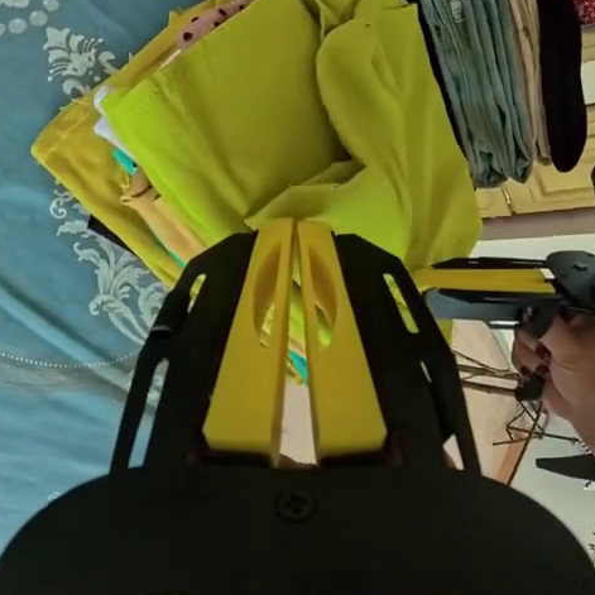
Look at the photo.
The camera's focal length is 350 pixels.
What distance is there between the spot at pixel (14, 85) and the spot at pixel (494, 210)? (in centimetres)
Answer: about 162.9 cm
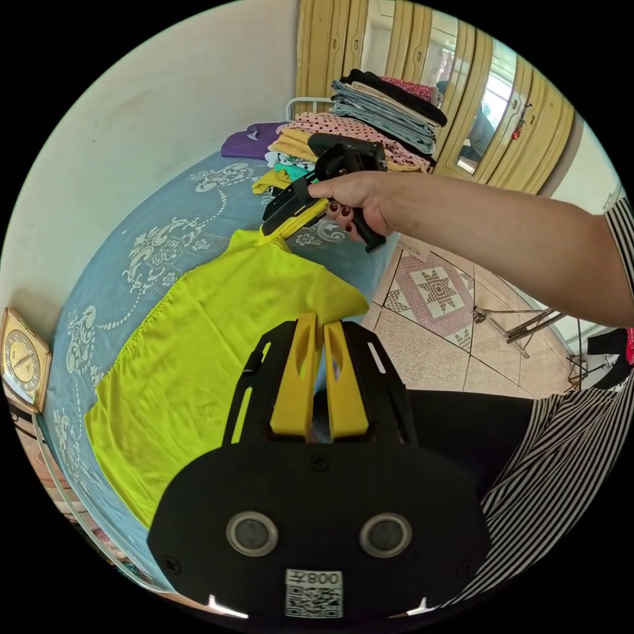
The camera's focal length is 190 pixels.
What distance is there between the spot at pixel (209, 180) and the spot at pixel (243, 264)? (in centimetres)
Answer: about 55.5 cm
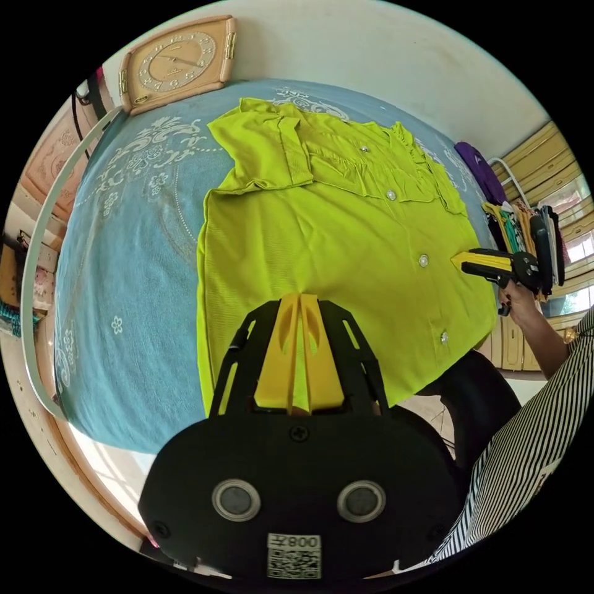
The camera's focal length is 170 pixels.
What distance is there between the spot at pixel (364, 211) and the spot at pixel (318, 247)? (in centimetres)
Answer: about 11.0 cm
